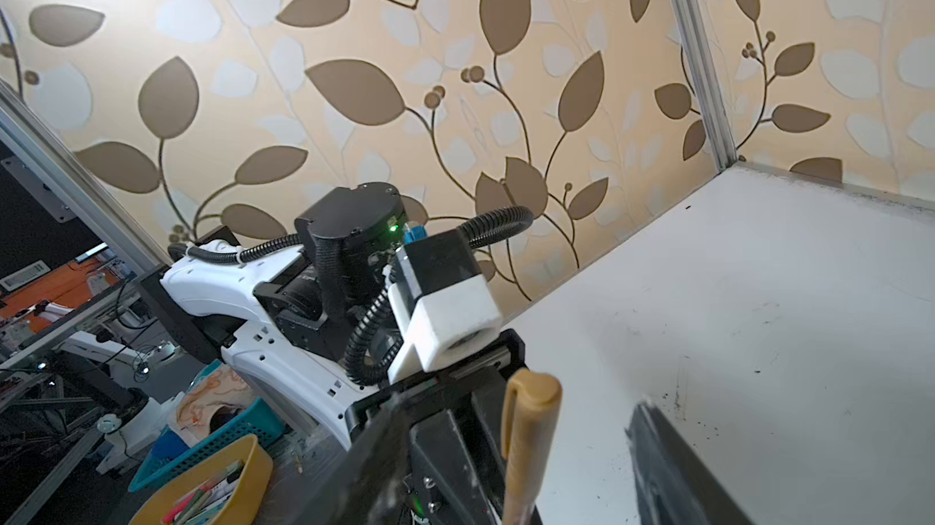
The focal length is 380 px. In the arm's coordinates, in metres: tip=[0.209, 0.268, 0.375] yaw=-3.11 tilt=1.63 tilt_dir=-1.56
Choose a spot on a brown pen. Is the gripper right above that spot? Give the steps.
Brown pen: at (521, 453)
Spot straight below the gripper: (514, 426)
Error right in the picture ≈ 0.002 m
Error up in the picture ≈ -0.007 m
Picture right, in the arm's axes = (cos(yaw), sin(yaw)) = (cos(-3.11), sin(-3.11)) = (-1.000, -0.032)
Picture up, in the arm's axes = (-sin(yaw), cos(yaw)) = (0.032, -1.000)
Move = error right × picture right + error up × picture up = 0.002 × (-1.000, -0.032) + (-0.007) × (0.032, -1.000) = (-0.002, 0.007) m
Goal = tip + move = (0.209, 0.268) + (-0.002, 0.007) = (0.207, 0.275) m
Distance to move = √((-0.002)² + 0.007²) = 0.007 m
Lined up (within 0.02 m)? 0.007 < 0.02, so yes
